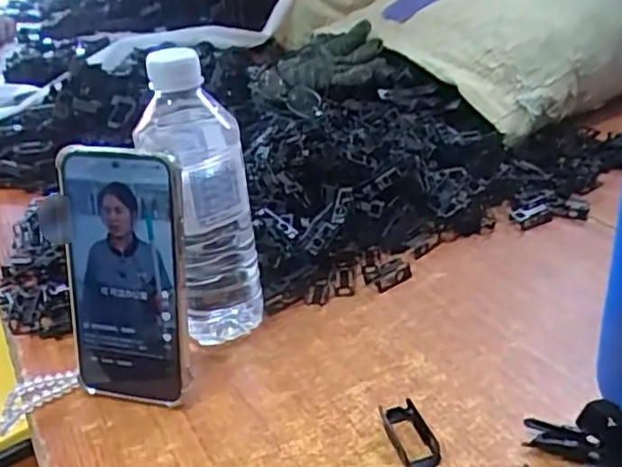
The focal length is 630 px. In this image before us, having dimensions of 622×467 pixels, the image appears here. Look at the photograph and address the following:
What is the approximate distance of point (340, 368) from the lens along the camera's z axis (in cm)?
44.6

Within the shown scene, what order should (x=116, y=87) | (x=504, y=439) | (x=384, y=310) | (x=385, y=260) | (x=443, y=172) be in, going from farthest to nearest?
(x=116, y=87), (x=443, y=172), (x=385, y=260), (x=384, y=310), (x=504, y=439)

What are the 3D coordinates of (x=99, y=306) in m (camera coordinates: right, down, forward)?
(-0.140, 0.048, 0.418)

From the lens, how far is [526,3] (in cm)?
72.3

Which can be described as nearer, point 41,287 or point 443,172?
point 41,287

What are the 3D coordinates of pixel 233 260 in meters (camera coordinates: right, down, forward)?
(-0.057, 0.020, 0.459)

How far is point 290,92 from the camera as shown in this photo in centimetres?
78.0

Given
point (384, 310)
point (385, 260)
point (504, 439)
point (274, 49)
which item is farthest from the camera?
point (274, 49)

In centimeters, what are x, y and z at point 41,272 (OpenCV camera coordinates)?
(-23.4, 3.4, 54.9)

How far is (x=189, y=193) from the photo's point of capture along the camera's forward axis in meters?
0.402

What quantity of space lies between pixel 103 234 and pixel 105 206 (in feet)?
0.061

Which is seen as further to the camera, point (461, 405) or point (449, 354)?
point (449, 354)

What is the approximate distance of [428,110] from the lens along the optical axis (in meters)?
0.720

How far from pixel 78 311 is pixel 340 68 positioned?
1.586 feet

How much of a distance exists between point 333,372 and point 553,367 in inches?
5.96

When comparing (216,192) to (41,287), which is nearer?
(216,192)

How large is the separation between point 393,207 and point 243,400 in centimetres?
23.3

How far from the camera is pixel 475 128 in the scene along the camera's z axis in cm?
67.8

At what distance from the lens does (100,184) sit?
404mm

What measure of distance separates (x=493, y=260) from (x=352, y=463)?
245mm

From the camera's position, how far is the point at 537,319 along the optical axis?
1.559 feet

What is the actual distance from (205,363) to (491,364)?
203 mm

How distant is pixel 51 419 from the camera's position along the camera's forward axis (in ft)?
1.392
